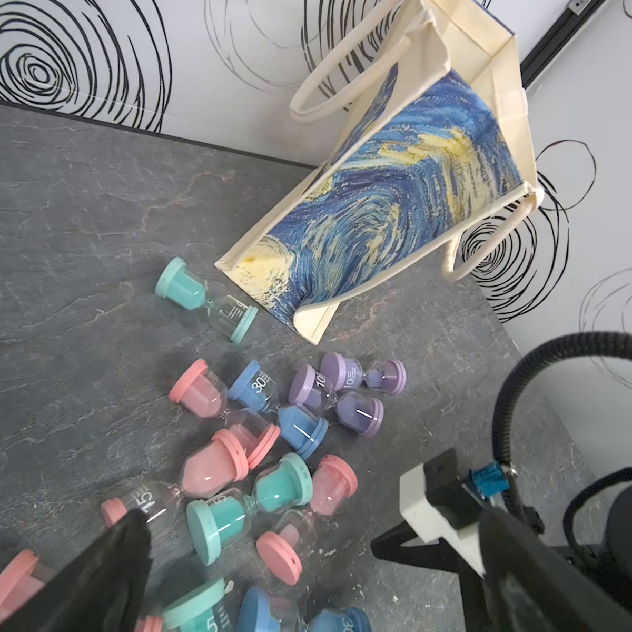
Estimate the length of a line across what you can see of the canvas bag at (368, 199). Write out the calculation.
Real span ~ 44.0 cm
Endpoints: (268, 310), (515, 40)
Span in the image = sqrt((515 - 268)**2 + (310 - 40)**2) = 366 px
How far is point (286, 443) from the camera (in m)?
0.370
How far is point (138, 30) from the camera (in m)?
0.437
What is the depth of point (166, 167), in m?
0.479
